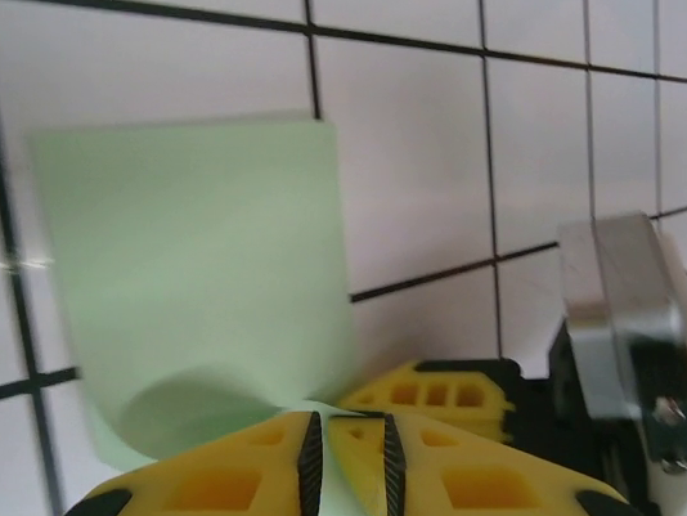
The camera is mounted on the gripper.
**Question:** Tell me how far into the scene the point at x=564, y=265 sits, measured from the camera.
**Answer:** 129 millimetres

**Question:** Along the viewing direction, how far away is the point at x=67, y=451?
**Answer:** 141 millimetres

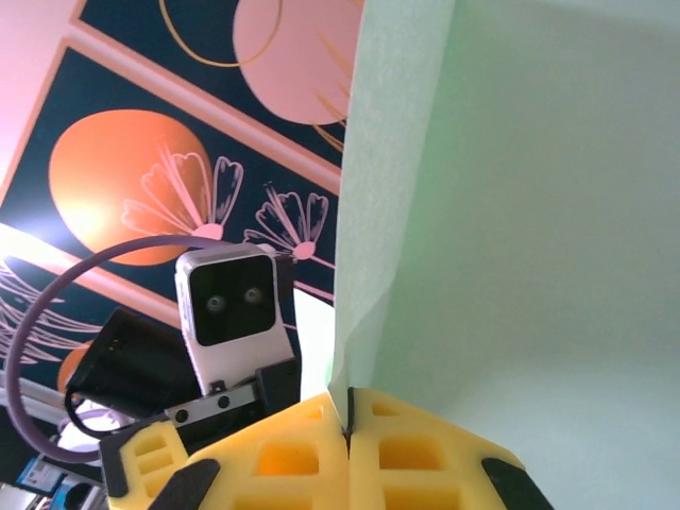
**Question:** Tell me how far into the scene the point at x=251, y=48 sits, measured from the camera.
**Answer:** 673 millimetres

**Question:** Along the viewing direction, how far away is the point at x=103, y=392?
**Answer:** 241 millimetres

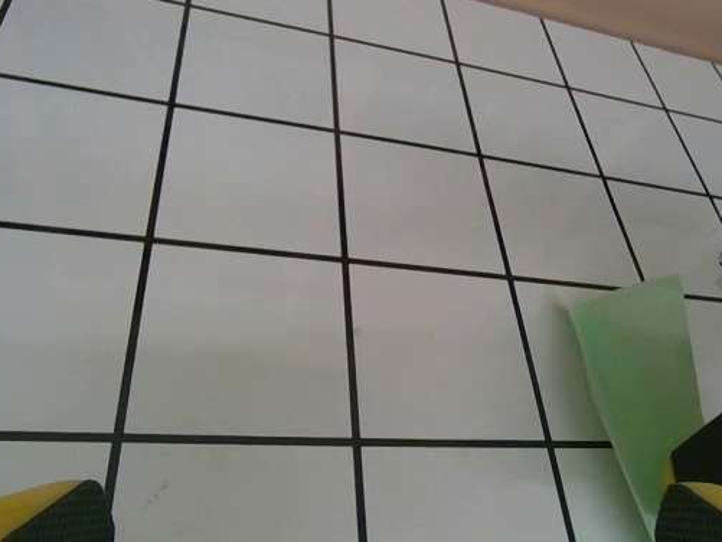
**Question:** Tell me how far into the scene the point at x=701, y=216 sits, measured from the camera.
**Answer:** 422 millimetres

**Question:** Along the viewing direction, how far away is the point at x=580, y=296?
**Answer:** 341 millimetres

